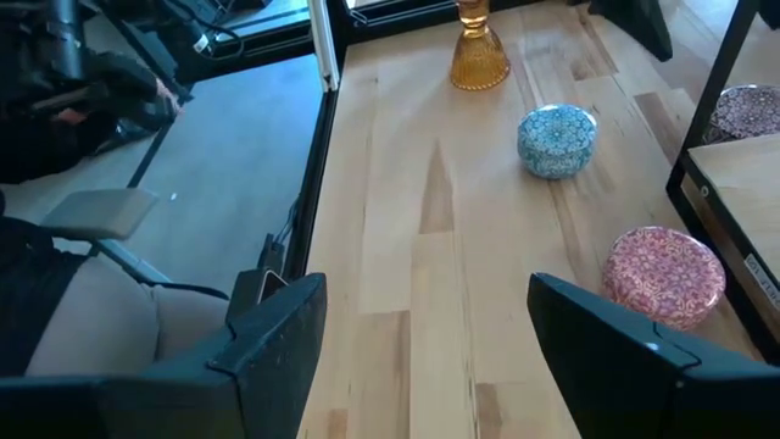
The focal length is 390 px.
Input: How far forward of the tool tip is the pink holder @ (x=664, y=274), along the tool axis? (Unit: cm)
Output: 11.4
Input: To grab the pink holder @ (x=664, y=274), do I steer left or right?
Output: right
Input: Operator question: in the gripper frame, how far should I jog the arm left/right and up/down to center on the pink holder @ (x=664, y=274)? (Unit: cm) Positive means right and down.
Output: (15.1, 6.0)
